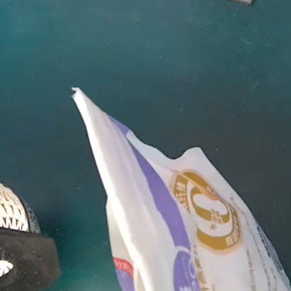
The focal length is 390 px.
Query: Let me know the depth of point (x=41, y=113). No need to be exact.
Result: It's roughly 42 cm from the lens.
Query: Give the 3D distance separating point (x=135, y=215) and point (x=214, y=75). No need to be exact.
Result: About 28 cm apart.
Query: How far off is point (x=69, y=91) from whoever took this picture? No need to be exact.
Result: Roughly 42 cm from the viewpoint.
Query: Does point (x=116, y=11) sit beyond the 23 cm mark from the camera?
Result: Yes
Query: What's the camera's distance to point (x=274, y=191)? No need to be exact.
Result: Depth: 31 cm.
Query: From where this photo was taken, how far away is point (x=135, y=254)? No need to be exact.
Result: Close to 10 cm.
